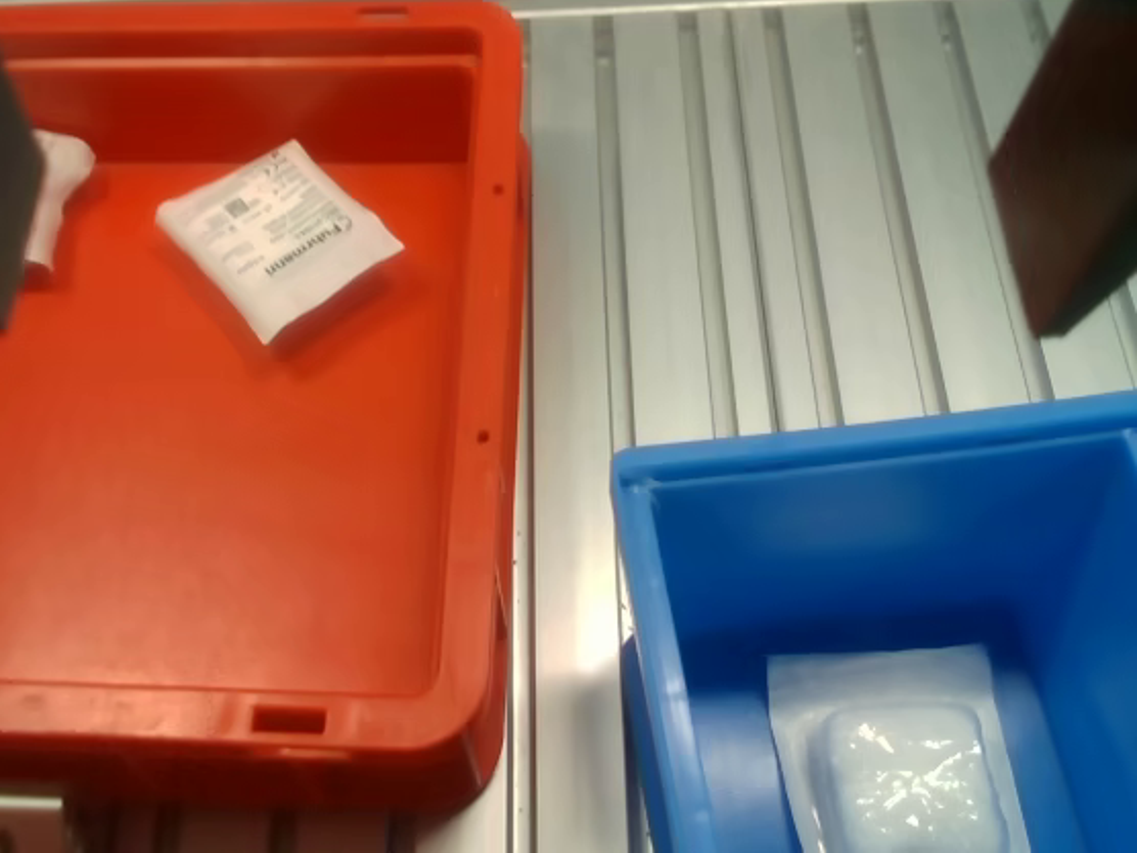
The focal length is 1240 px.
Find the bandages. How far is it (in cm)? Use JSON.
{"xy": [281, 238], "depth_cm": 51.3}
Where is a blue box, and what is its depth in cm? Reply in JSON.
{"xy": [851, 487], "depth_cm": 35.1}
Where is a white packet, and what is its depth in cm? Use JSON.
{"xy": [892, 772], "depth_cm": 37.9}
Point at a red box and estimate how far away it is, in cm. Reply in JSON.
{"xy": [240, 719], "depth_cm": 35.8}
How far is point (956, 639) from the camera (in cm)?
43.3
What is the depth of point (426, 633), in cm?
44.9
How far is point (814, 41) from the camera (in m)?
0.593
